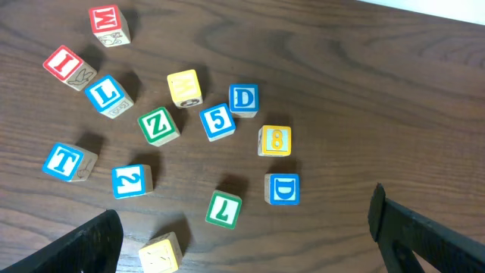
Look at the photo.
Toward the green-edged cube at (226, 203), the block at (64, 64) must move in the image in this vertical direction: down.
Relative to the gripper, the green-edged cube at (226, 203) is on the left.
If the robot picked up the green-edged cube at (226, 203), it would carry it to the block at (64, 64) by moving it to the left in the frame.
